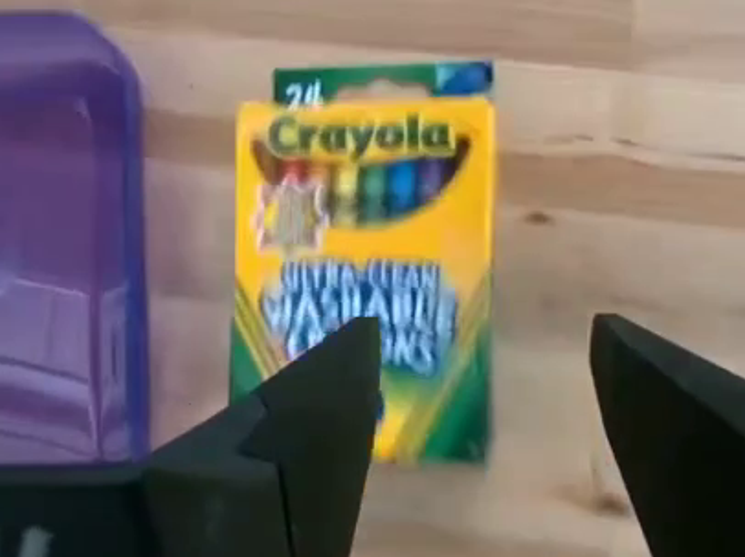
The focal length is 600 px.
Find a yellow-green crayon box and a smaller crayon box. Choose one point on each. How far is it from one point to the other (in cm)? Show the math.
Yellow-green crayon box: pixel (366, 174), depth ≈ 15.5 cm
Smaller crayon box: pixel (312, 87), depth ≈ 16.2 cm
Gap in the image plane ≈ 2.9 cm
Depth gap = 16.2 - 15.5 = 0.7 cm
Straight-line distance = sqrt(gap in the image plane^2 + depth gap^2) = sqrt(2.9^2 + 0.7^2) = 3.0 cm
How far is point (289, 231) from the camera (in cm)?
15.7
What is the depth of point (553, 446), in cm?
18.3
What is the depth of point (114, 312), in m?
0.20
